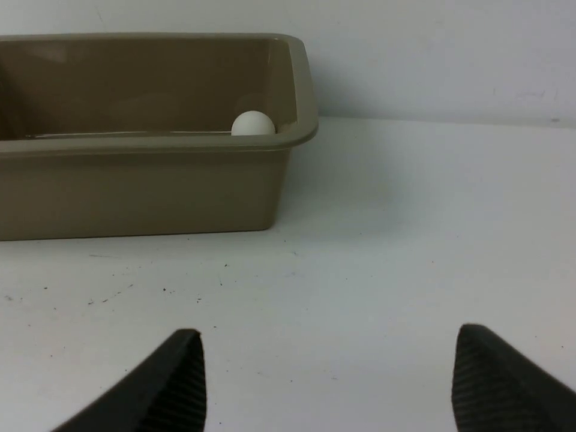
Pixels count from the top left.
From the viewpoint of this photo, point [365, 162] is fifty centimetres away.
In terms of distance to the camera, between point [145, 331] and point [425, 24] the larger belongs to point [425, 24].
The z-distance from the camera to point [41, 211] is thirty-eight centimetres.
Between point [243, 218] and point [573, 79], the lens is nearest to point [243, 218].
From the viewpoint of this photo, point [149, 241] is forty centimetres away.
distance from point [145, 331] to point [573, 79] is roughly forty-six centimetres
